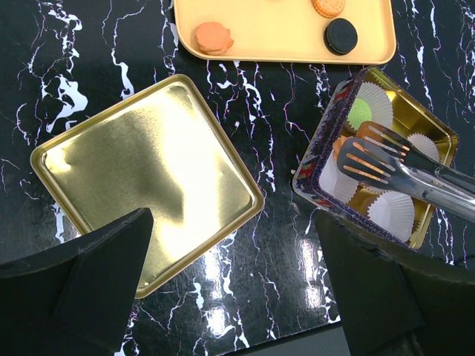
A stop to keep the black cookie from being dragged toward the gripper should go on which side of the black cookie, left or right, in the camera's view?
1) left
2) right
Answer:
1
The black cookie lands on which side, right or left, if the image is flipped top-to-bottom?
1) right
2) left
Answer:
1
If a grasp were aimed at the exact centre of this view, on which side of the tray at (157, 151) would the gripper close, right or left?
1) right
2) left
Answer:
1
